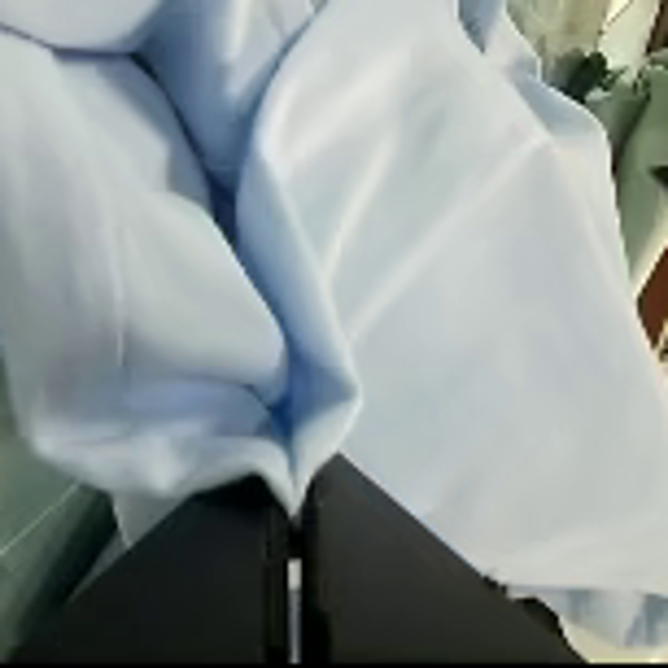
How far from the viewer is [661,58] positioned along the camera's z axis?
1.979 ft

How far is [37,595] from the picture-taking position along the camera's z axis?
0.247 m

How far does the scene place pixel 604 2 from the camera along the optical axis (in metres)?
0.659

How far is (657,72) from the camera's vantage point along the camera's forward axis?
58.6cm
